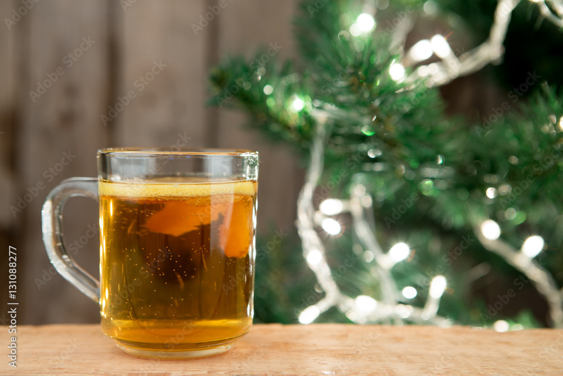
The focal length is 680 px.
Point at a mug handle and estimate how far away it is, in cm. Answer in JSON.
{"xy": [57, 233], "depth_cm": 35.4}
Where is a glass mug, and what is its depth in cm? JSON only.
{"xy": [167, 248], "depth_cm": 31.9}
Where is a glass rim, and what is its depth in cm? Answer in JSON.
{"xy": [174, 152], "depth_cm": 33.0}
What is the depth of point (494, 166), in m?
0.417
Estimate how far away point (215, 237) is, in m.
0.326
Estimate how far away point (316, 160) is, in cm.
44.3
